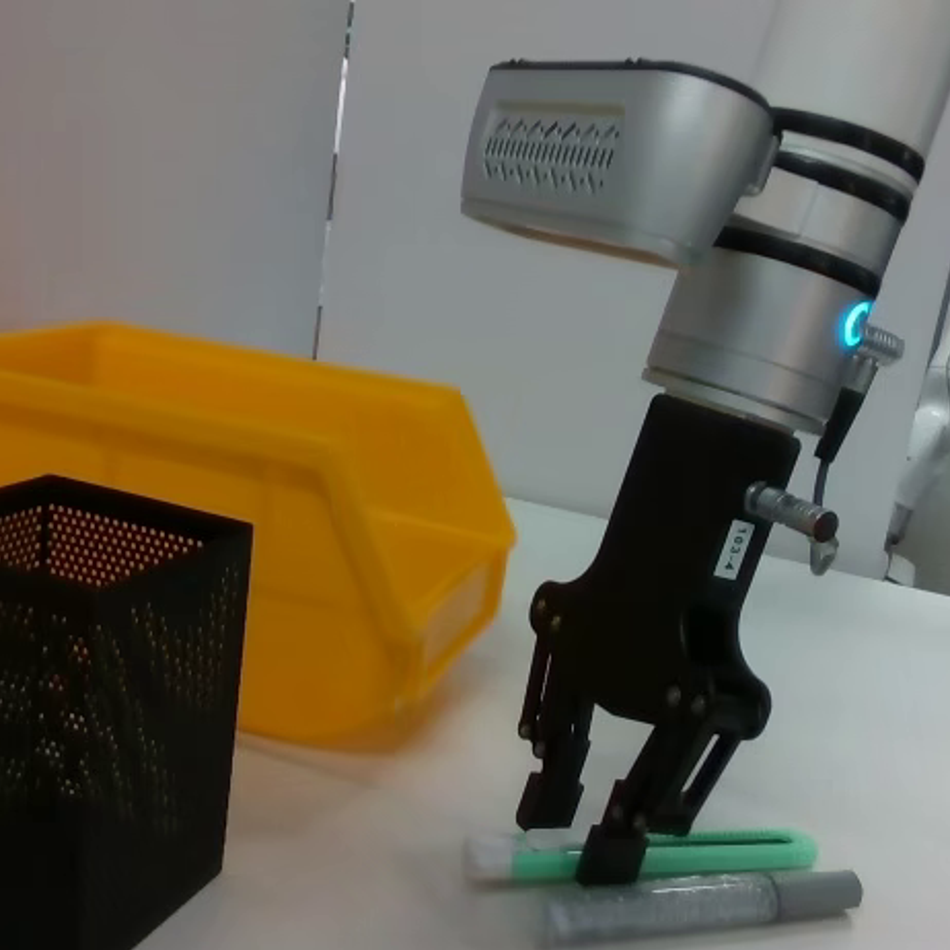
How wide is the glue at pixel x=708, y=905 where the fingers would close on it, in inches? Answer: Just about 0.7 in.
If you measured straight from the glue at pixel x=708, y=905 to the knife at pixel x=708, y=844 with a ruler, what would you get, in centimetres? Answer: Roughly 4.4 cm.
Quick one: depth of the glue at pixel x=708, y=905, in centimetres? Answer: Close to 38.2 cm.
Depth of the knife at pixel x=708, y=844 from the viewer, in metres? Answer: Somewhere near 0.424 m.
